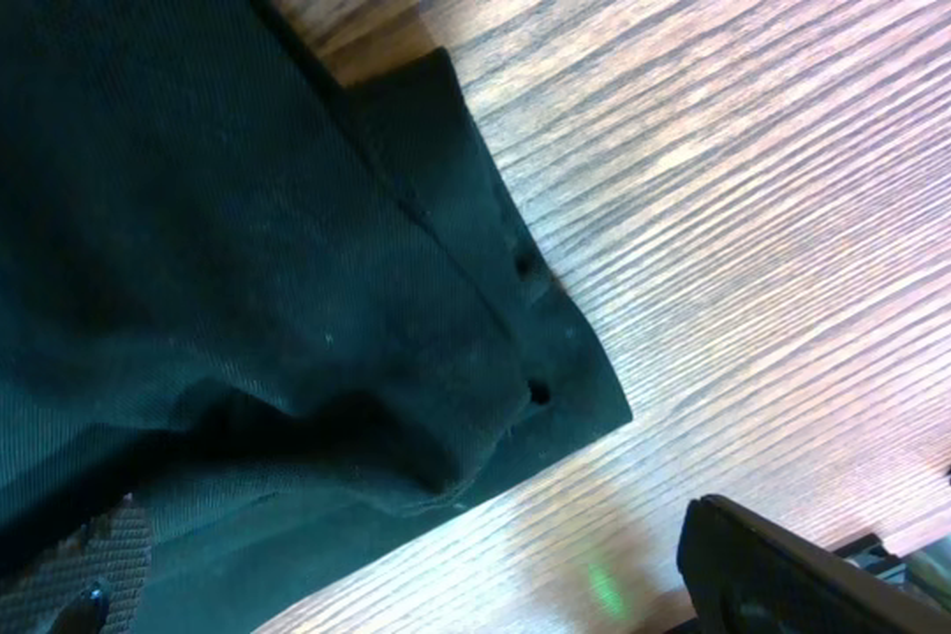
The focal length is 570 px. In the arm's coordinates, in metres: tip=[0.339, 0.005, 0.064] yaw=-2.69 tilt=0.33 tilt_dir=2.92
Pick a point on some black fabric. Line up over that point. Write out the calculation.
Black fabric: pixel (213, 307)
Where the gripper would land: (351, 313)
Gap right in the picture ~ -0.032 m
Gap up in the picture ~ 0.007 m
Picture right, in the arm's axes = (cos(yaw), sin(yaw)) = (cos(-2.69), sin(-2.69)) = (-0.900, -0.436)
Picture up, in the arm's axes = (-sin(yaw), cos(yaw)) = (0.436, -0.900)
Move = gap right * picture right + gap up * picture up = -0.032 * (-0.900, -0.436) + 0.007 * (0.436, -0.900) = (0.032, 0.008) m
New position = tip + move = (0.339, 0.005) + (0.032, 0.008) = (0.371, 0.013) m
Distance to move = sqrt(0.032**2 + 0.008**2) = 0.033 m
Lined up before moving (within 0.02 m)? 0.033 >= 0.02, so no
